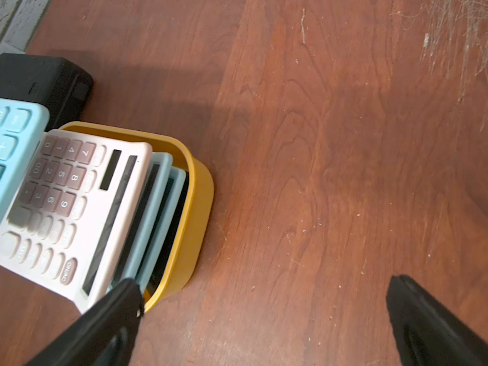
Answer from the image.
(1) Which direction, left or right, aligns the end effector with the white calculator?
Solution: left
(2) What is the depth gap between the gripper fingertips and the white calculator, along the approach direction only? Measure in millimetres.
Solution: 102
